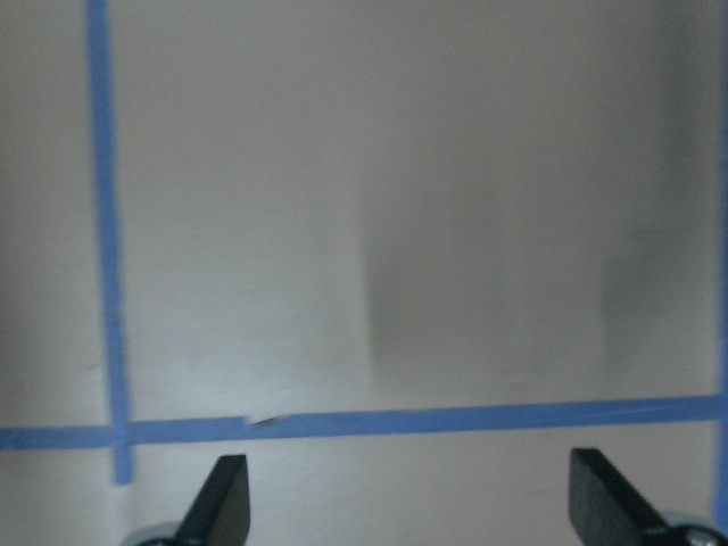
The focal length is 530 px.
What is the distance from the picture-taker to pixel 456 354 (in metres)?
0.227

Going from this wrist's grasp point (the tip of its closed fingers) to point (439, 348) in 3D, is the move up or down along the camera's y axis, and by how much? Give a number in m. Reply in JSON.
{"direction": "up", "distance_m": 0.025}

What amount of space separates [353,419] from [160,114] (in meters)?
0.156

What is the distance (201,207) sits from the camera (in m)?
0.229

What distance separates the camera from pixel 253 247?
0.229 meters

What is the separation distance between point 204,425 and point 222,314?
51 mm

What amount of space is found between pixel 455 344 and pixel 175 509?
0.480ft

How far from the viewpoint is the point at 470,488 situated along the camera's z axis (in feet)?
0.757

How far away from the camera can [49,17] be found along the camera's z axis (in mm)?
227

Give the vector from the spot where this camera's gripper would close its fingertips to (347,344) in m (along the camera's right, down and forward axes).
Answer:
(-0.020, -0.027, 0.069)

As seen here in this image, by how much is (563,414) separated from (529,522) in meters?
0.050

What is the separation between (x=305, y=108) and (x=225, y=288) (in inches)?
3.33

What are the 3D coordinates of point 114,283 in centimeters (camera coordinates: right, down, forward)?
(-11.1, 0.5, 23.3)

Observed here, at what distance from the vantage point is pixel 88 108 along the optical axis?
229mm

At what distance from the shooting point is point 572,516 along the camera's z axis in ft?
0.474

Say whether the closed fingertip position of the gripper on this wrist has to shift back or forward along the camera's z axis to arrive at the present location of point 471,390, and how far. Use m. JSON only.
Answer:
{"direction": "forward", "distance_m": 0.068}

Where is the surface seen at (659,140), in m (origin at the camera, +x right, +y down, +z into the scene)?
(0.121, -0.055, 0.217)

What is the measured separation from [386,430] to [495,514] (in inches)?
2.38

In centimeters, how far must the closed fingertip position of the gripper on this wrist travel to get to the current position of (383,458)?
7.6

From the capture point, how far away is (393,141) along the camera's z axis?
0.223 metres

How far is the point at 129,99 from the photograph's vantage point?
8.97 inches

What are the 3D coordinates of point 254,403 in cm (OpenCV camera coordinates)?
(-4.9, 5.7, 23.3)
